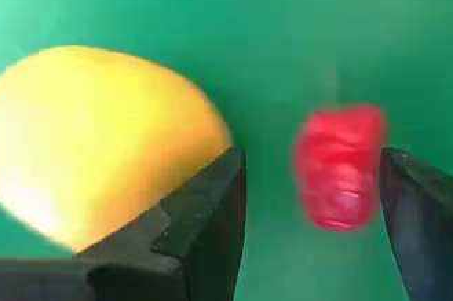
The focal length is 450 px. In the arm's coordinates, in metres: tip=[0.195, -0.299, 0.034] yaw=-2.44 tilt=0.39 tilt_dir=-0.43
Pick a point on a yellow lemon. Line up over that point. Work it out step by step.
Yellow lemon: pixel (99, 127)
Going straight down, the gripper lands at: (324, 146)
Gap right in the image ≈ -0.053 m
Gap up in the image ≈ 0.010 m
Image right, in the arm's axes = (cos(yaw), sin(yaw)) = (cos(-2.44), sin(-2.44)) = (-0.764, -0.645)
Image up, in the arm's axes = (-sin(yaw), cos(yaw)) = (0.645, -0.764)
Move = gap right × image right + gap up × image up = -0.053 × (-0.764, -0.645) + 0.010 × (0.645, -0.764) = (0.047, 0.027) m
New position = tip + move = (0.195, -0.299) + (0.047, 0.027) = (0.242, -0.272) m
Length of the move = √(0.047² + 0.027²) = 0.054 m
Lined up before the move (within 0.02 m)? 0.054 ≥ 0.02, so no
